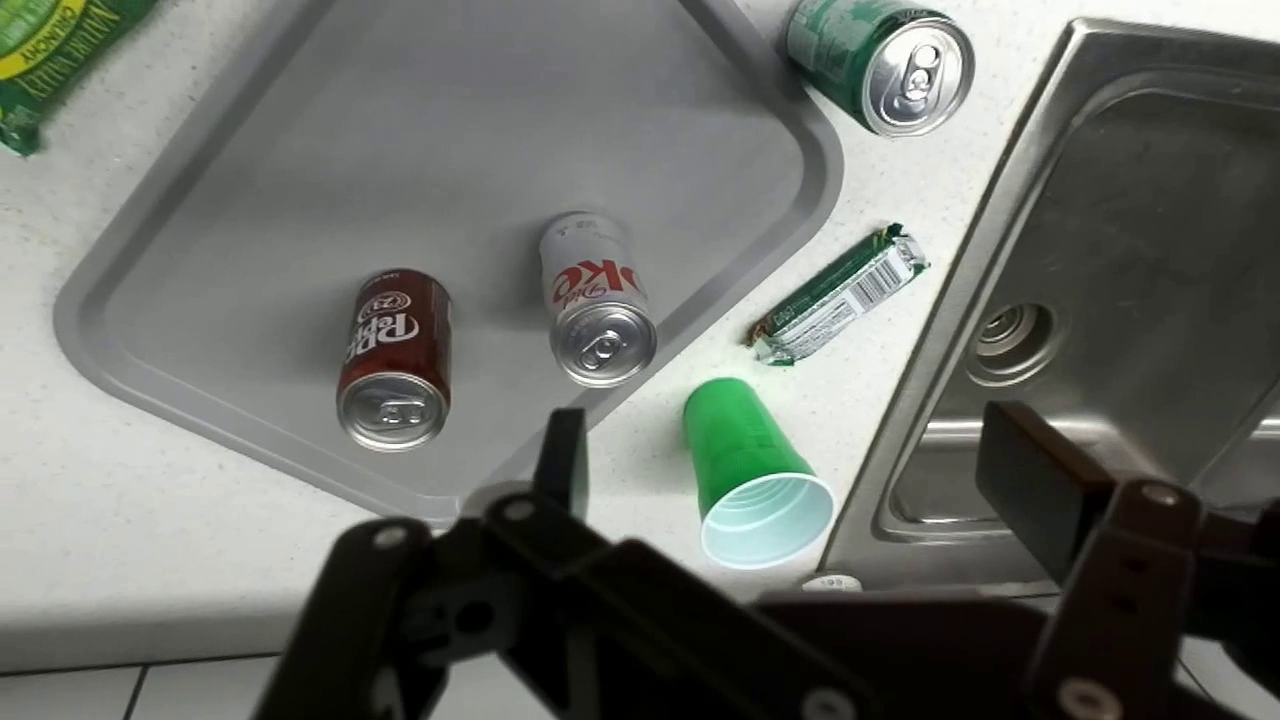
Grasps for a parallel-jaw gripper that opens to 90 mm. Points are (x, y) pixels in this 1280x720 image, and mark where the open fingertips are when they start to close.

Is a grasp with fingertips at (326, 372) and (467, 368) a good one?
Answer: Yes

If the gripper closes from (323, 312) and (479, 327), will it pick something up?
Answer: No

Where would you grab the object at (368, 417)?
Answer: [[320, 368], [469, 383]]

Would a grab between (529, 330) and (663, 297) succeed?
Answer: Yes

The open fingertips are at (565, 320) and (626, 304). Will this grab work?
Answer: No

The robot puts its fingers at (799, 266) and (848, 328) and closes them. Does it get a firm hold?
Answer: Yes

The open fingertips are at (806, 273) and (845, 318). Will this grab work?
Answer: Yes

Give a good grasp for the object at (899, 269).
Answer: [[803, 255], [843, 338]]

